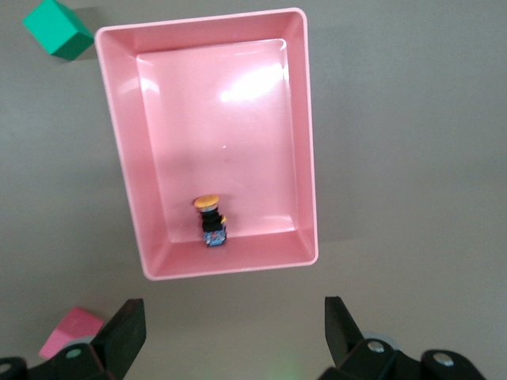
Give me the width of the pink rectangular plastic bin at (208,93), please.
24.2 cm

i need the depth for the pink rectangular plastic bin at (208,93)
45.6 cm

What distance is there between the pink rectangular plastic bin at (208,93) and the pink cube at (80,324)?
44.8 cm

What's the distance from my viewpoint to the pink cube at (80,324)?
52.5 cm

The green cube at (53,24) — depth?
38.5 cm

